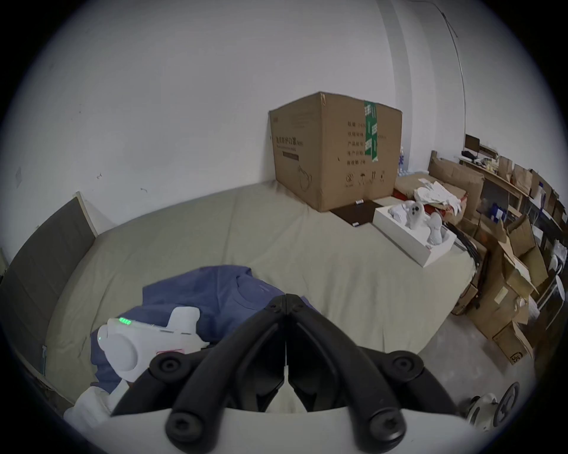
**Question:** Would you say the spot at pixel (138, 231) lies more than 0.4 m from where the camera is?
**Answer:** yes

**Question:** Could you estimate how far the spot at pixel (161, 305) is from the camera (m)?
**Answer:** 0.317 m

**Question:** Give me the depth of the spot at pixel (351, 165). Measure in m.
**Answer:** 0.653 m

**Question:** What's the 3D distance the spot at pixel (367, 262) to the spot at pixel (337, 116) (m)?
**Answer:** 0.527 m

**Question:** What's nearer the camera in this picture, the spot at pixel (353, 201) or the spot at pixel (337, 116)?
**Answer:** the spot at pixel (337, 116)

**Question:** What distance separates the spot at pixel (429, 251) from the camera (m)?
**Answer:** 0.363 m

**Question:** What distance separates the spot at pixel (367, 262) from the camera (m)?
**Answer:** 0.442 m

